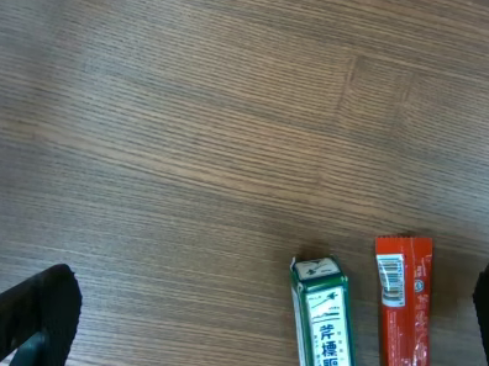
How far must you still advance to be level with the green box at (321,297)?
~9.3 centimeters
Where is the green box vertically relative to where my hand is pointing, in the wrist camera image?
10.3 centimeters down
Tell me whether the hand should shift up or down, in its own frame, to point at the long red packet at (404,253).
down
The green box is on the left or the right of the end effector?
right
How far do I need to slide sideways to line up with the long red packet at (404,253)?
7.8 centimeters to the right
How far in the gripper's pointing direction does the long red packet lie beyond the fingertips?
~12.3 centimeters
